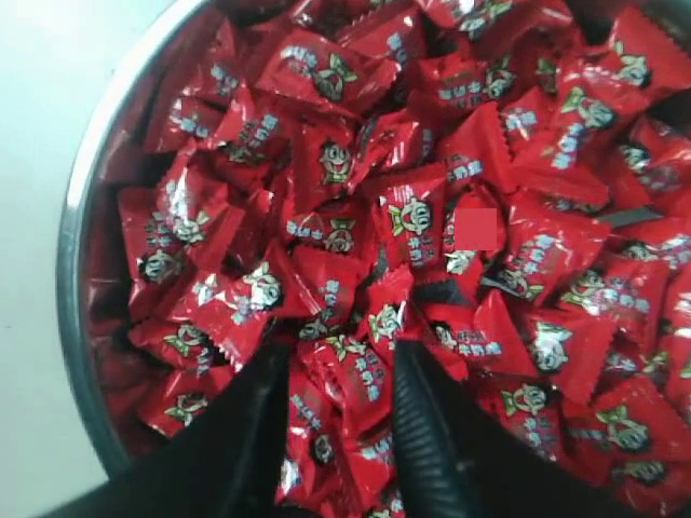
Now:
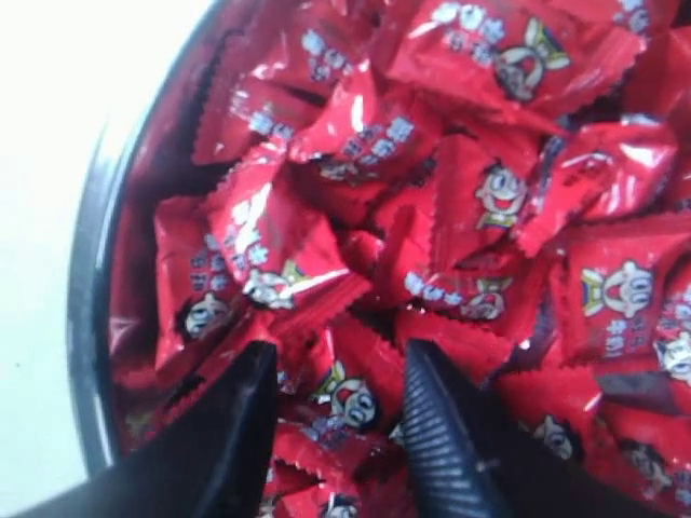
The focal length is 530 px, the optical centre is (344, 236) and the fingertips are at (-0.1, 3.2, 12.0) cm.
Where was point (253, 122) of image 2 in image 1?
[183, 124]
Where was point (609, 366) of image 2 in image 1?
[419, 274]
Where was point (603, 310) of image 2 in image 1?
[403, 231]
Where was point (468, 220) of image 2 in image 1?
[317, 179]
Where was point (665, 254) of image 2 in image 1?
[431, 190]
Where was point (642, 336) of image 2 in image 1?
[432, 248]
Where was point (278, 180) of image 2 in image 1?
[192, 160]
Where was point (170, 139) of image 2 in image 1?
[129, 137]
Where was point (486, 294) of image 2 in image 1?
[338, 230]
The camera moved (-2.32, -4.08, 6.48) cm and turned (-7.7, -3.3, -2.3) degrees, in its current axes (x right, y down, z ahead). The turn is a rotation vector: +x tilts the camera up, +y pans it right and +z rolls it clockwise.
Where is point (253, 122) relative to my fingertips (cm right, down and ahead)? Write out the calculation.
In image 1: (183, 124)
Lens distortion: small
With the camera's turn undone = (183, 124) rotated by (7.7, 3.3, 2.3) degrees = (216, 43)
Parallax in y = 43 - 122 = -79 px
Pixels from centre = 43 - 236 = -193 px
Depth = (focal length · move down - pixels from centre · move ahead) / parallax = (530 · (-4.08) - (-193) · 6.48) / (-79) = (-2162.4 - (-1250.64)) / (-79) = -911.76 / (-79) = 11.5 cm
Right of the camera = (x - centre x) · depth / focal length = (253 - 344) · 11.5 / 530 = -2.0 cm
Down from the camera = (y - centre y) · depth / focal length = (122 - 236) · 11.5 / 530 = -2.5 cm
Offset = (right, down, depth) - fingertips = (-2.0, -2.5, 11.5) - (-0.1, 3.2, 12.0) = (-1.9, -5.7, -0.5) cm
Is that point where the fingertips would close? no
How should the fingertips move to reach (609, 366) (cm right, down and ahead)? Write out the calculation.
In image 1: (419, 274)
Lens distortion: small
With the camera's turn undone = (419, 274) rotated by (7.7, 3.3, 2.3) degrees = (450, 206)
Parallax in y = 206 - 366 = -160 px
Pixels from centre = 206 - 236 = -30 px
Depth = (focal length · move down - pixels from centre · move ahead) / parallax = (530 · (-4.08) - (-30) · 6.48) / (-160) = (-2162.4 - (-194.4)) / (-160) = -1968 / (-160) = 12.3 cm
Right of the camera = (x - centre x) · depth / focal length = (609 - 344) · 12.3 / 530 = 6.2 cm
Down from the camera = (y - centre y) · depth / focal length = (366 - 236) · 12.3 / 530 = 3.0 cm
Offset = (right, down, depth) - fingertips = (6.2, 3.0, 12.3) - (-0.1, 3.2, 12.0) = (6.3, -0.2, 0.3) cm
Is that point where the fingertips would close? no
